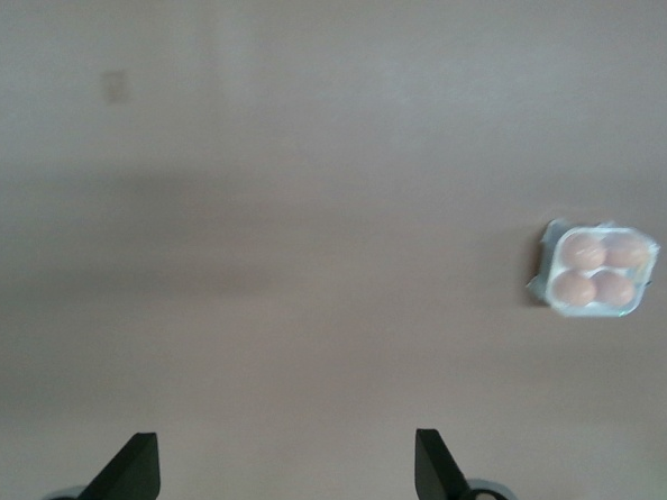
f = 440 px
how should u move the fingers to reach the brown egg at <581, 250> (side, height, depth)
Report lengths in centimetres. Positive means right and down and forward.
+30.2, -6.2, +32.1
